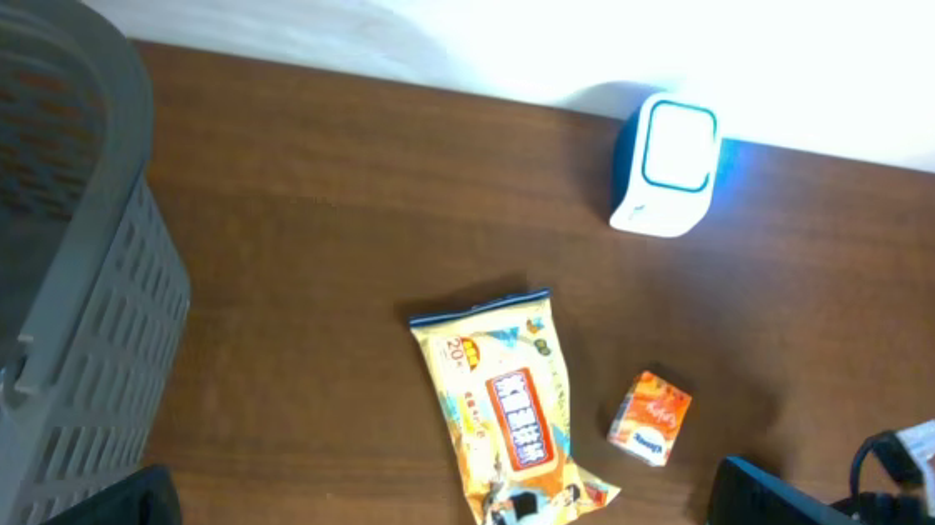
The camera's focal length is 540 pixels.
<question>What left-right shift would put the TCP in line with the basket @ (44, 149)? (Unit: cm) A rough figure will do.</question>
<answer>left 28 cm</answer>
<question>Please say distance from gripper finger tip until the snack bag @ (489, 344). (Unit: cm) A rough figure will do.</question>
<answer>approx. 41 cm</answer>
<question>The basket — how far ahead of the fingertips along the approach axis? (Unit: cm) A rough figure will do.</question>
<answer>approx. 30 cm</answer>
